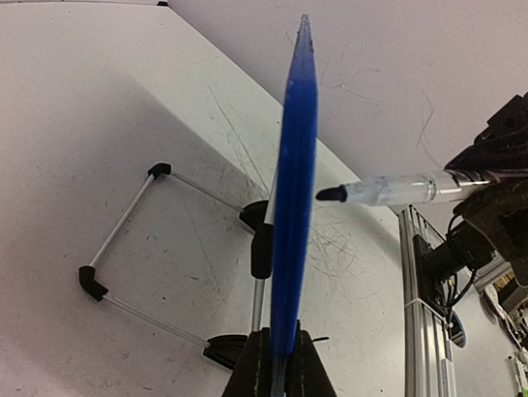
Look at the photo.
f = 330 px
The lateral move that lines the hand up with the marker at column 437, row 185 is 4 centimeters right.
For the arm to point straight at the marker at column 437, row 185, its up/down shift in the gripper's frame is 5 centimeters up.
